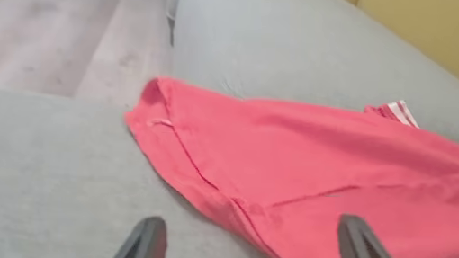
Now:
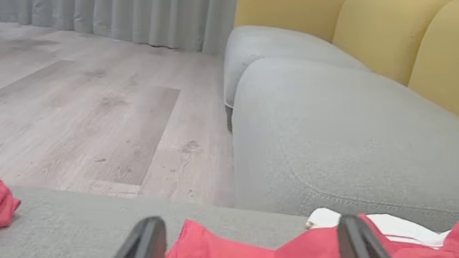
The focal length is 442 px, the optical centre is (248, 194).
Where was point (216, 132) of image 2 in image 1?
[157, 46]
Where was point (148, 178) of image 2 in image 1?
[80, 90]
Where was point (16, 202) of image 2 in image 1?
out of view
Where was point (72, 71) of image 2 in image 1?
out of view
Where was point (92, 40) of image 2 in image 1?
out of view
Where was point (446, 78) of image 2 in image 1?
out of view
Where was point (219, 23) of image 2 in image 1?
out of view
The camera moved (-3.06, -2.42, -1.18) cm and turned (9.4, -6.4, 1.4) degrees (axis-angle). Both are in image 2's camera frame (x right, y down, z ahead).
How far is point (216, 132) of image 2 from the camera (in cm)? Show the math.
In image 1: (157, 46)
Lens distortion: small
With the camera's turn undone = (157, 46) rotated by (-9.4, 6.4, -1.4) degrees = (208, 126)
Shift in x = 208 - 216 = -8 px, too small to triangulate
Depth by eye ~ 179.0 cm
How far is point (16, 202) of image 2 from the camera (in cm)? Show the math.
In image 1: out of view, so can't triangulate
Depth by eye ~ 34.8 cm
